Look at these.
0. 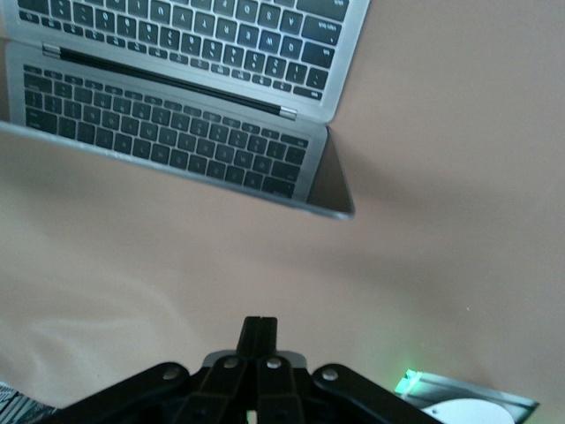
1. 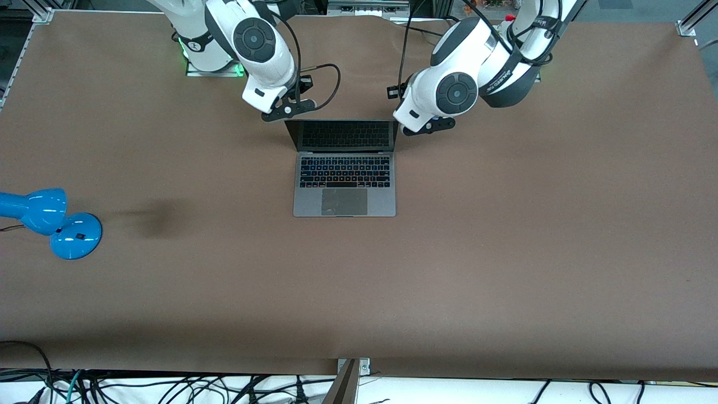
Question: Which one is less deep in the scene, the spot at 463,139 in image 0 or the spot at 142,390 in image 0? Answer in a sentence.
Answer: It looks like the spot at 142,390 in image 0 is nearer.

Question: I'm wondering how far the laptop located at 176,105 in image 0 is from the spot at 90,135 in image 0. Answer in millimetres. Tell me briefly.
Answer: ~84 mm

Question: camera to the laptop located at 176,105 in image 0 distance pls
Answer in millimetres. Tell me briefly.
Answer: Somewhere near 291 mm.

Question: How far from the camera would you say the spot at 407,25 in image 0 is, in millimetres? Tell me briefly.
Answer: Estimated at 283 mm.

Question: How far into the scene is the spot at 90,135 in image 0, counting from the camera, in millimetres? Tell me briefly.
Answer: About 228 mm.

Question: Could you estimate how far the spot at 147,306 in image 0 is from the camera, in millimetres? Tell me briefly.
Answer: Looks like 445 mm.

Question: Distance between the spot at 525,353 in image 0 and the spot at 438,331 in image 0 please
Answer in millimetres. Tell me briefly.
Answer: About 121 mm.

